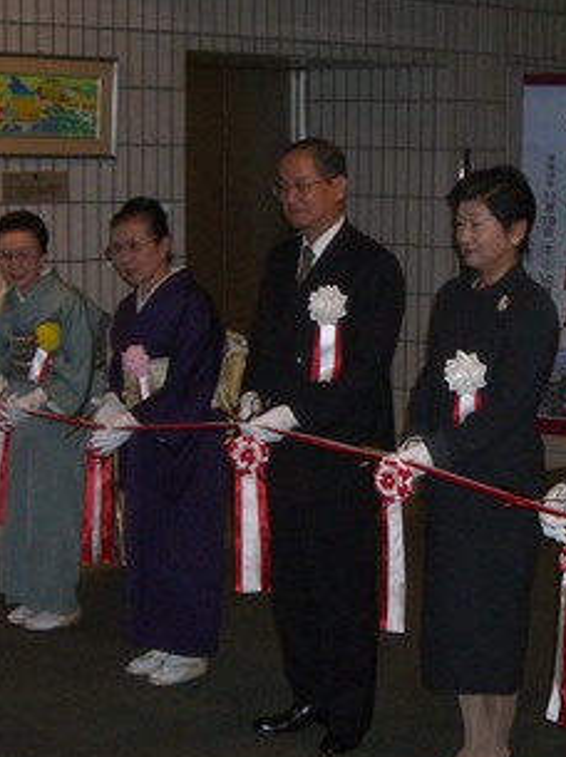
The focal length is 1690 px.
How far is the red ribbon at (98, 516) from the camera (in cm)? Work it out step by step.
Endpoints: (101, 454), (98, 566)
True span ≈ 34.0 cm
Span in pixels = √((101 − 98)² + (566 − 454)²) = 112 px
Depth = focal length × true span / span in pixels = 1690 × 34.0 / 112 = 513.0 cm
